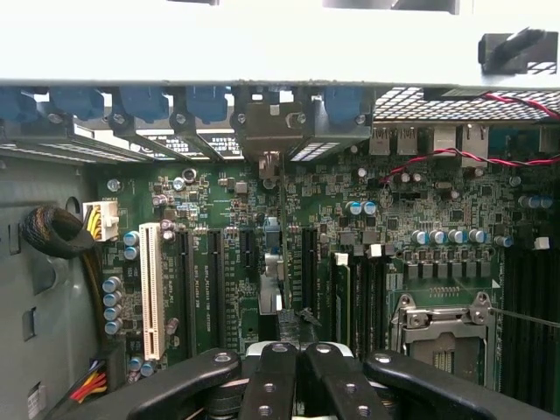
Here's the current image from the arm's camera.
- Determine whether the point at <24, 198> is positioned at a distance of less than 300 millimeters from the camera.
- Yes.
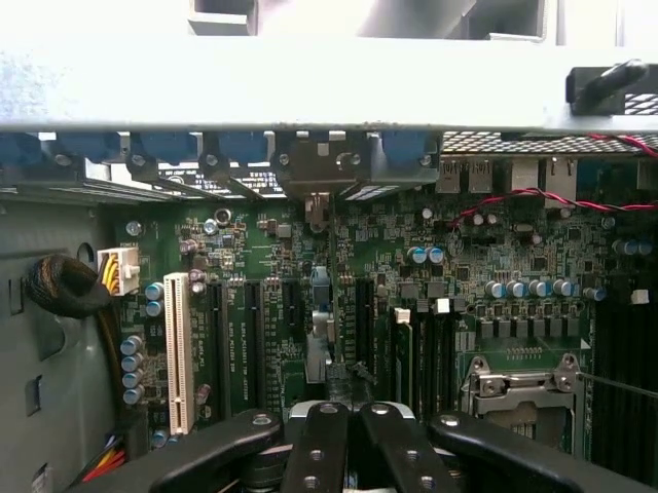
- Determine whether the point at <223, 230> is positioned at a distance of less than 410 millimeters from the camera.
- Yes.
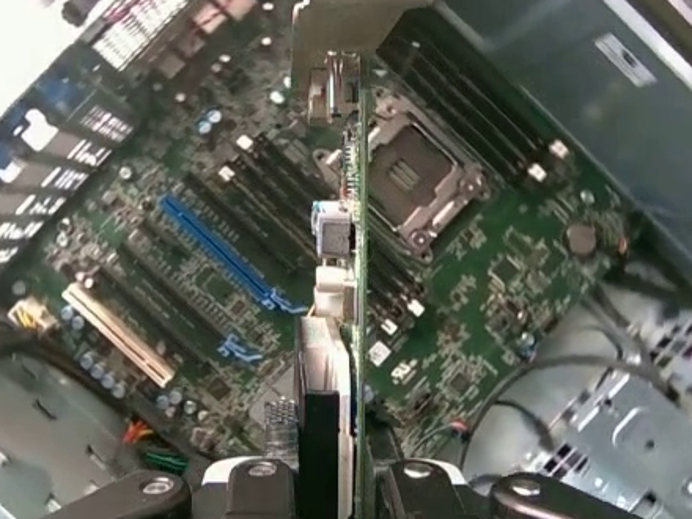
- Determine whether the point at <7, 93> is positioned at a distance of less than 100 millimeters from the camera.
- No.
